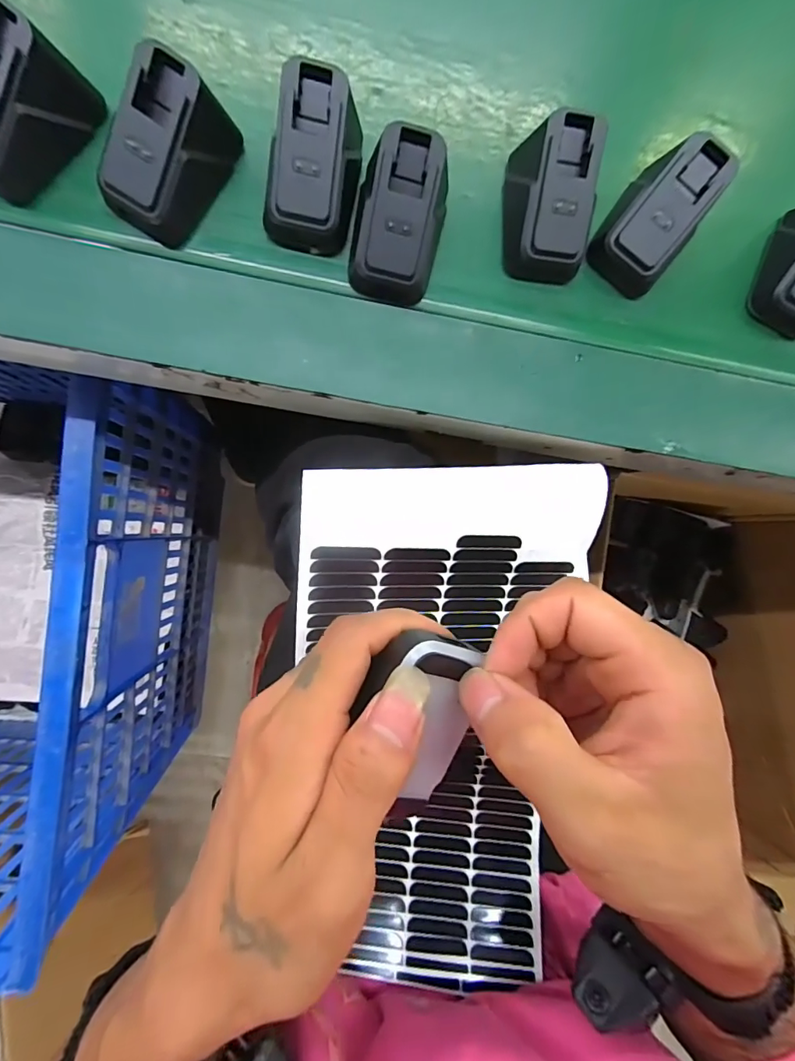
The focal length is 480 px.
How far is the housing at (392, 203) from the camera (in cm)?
23.7
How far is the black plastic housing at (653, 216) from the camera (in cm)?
25.1
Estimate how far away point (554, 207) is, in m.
0.226
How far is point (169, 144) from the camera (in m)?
0.204
